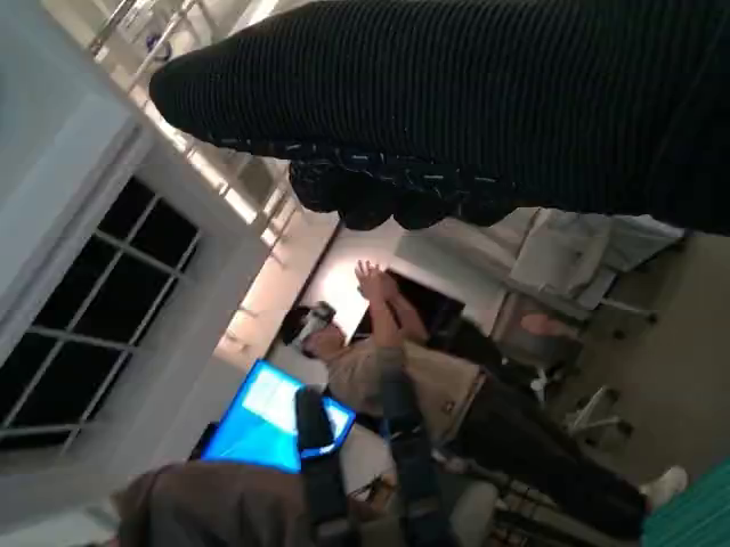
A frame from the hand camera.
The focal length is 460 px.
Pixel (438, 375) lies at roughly 1.7 meters from the camera.
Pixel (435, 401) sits 1.7 meters from the camera.
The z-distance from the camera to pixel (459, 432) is 1.7 meters.
